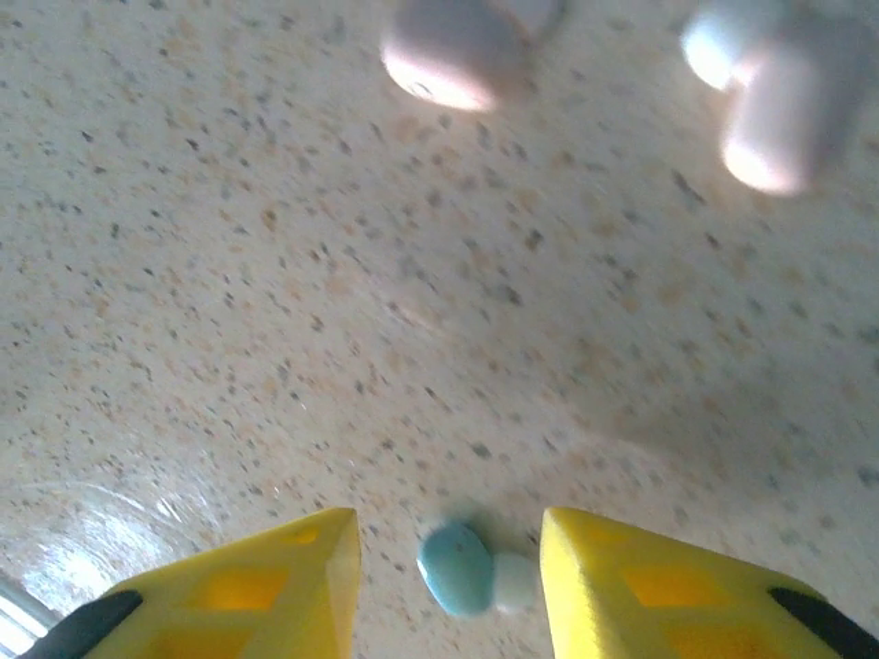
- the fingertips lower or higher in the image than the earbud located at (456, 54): lower
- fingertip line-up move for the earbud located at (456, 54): 1 mm to the right / 74 mm up
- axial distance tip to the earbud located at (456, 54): 22 mm
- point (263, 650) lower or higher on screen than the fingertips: lower
